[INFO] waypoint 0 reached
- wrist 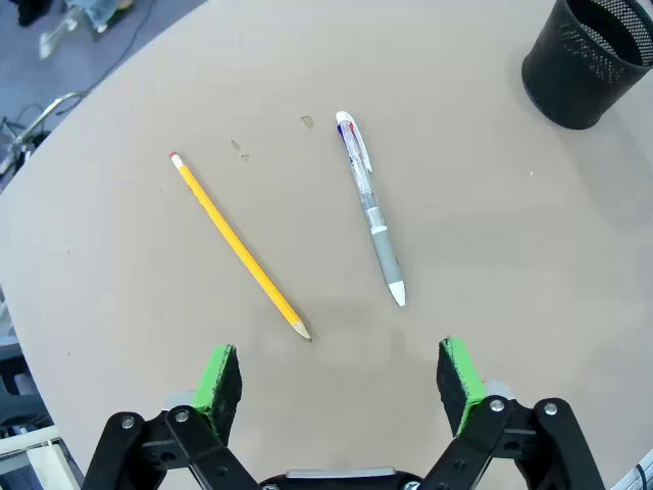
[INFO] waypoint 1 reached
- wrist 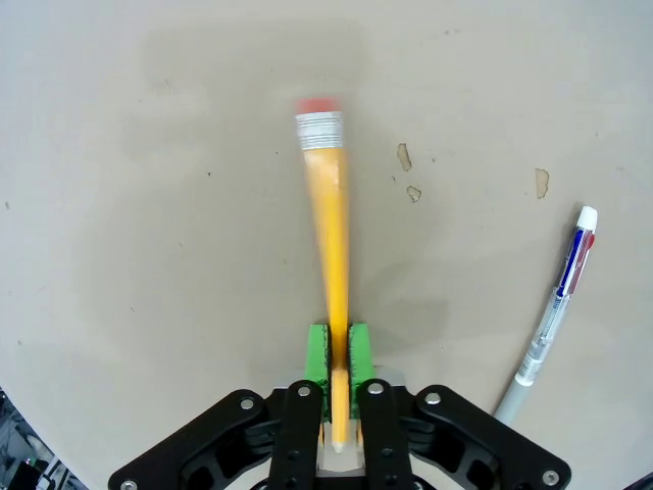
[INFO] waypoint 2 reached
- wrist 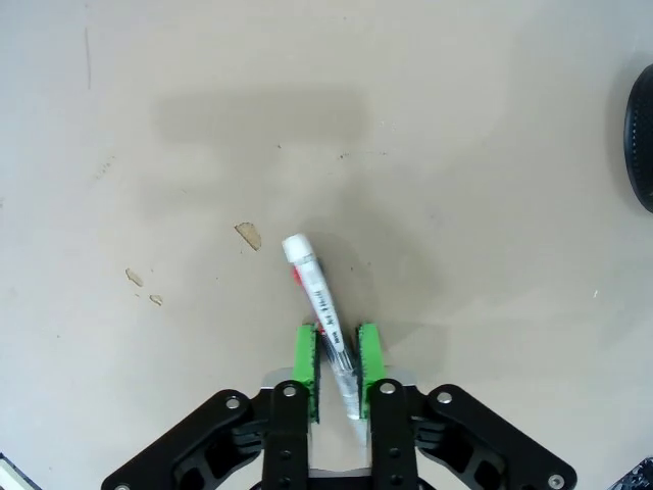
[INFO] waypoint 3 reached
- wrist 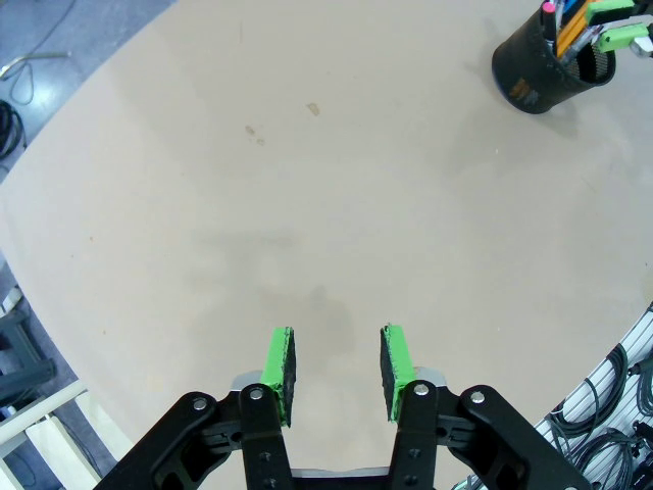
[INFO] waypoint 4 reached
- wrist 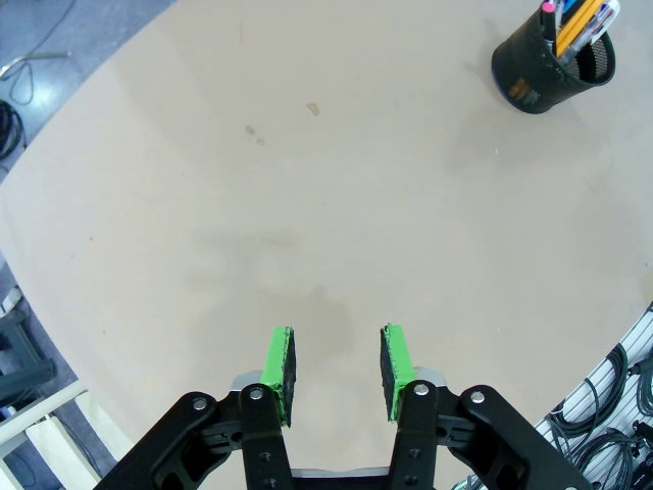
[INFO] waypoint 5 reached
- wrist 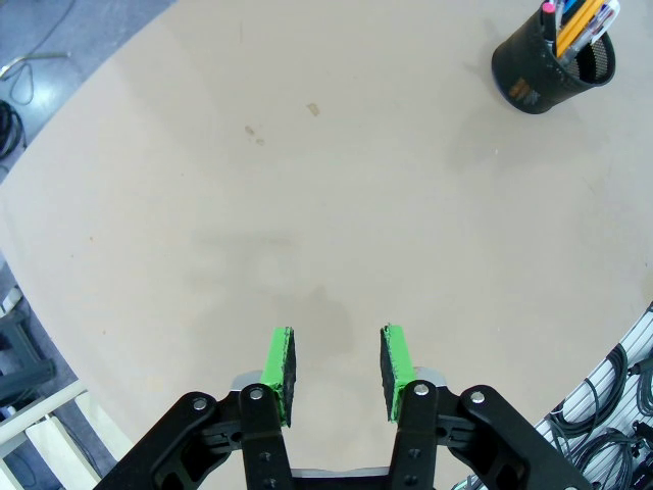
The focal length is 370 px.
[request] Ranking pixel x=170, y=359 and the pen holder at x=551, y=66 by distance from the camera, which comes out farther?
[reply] Pixel x=170, y=359.
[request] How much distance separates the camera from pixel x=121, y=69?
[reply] 0.301 meters.
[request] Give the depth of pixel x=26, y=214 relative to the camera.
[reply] 0.313 meters.
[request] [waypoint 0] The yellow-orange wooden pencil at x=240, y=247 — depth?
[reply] 0.260 meters.
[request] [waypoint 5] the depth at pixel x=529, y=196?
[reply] 0.313 meters.
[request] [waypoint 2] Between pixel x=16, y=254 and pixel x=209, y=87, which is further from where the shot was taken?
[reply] Pixel x=16, y=254.
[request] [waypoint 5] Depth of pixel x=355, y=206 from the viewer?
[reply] 0.315 meters.
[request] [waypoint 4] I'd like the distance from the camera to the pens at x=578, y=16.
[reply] 0.198 meters.
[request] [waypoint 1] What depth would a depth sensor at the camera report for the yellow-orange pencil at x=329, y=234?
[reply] 0.132 meters.
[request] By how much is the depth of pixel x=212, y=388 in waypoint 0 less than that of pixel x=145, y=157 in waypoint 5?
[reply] 0.204 meters.
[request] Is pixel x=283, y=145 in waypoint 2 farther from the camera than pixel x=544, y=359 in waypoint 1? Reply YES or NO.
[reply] NO.
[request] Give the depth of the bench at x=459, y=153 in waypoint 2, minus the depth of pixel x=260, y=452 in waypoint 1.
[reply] 0.033 meters.
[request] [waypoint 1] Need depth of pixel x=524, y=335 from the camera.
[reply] 0.159 meters.
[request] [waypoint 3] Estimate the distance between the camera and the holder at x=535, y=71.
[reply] 0.245 meters.
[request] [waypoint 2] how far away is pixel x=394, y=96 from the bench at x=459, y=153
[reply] 0.033 meters.
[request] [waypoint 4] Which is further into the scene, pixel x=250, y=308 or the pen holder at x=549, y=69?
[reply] Pixel x=250, y=308.
